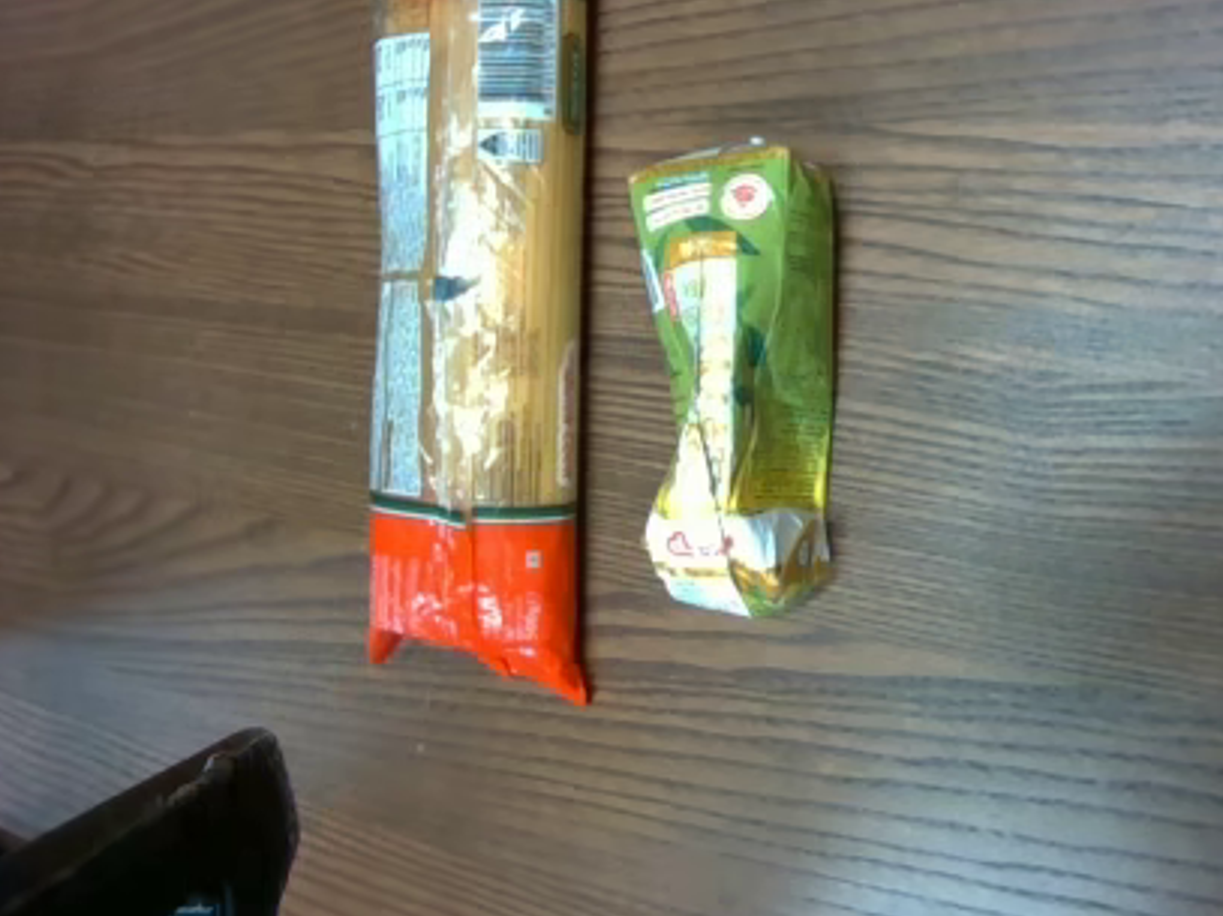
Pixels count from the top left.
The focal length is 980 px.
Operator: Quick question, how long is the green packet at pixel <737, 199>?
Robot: approximately 13.8 cm
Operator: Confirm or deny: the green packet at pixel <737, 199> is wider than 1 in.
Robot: yep
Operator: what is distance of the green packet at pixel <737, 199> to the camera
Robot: approximately 28.0 cm
